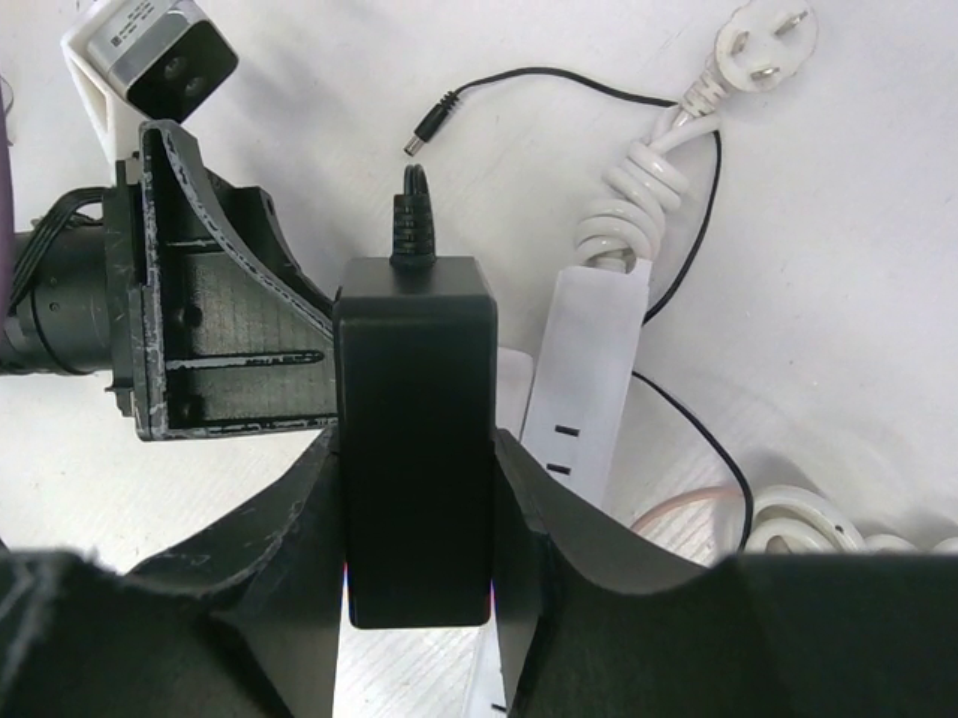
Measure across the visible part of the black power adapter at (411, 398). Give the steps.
Actual span: about 2.9 cm
Endpoints: (338, 400), (495, 396)
Span in the image = sqrt((495 - 338)^2 + (400 - 396)^2) = 157 px
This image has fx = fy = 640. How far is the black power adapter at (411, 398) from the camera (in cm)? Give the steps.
Depth = focal length * actual span / span in the image = 640 * 2.9 / 157 = 11.8 cm
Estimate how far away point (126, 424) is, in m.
0.360
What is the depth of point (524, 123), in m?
0.301
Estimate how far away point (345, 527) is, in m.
0.121
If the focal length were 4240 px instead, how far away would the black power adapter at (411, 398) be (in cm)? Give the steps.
Depth = focal length * actual span / span in the image = 4240 * 2.9 / 157 = 78.3 cm
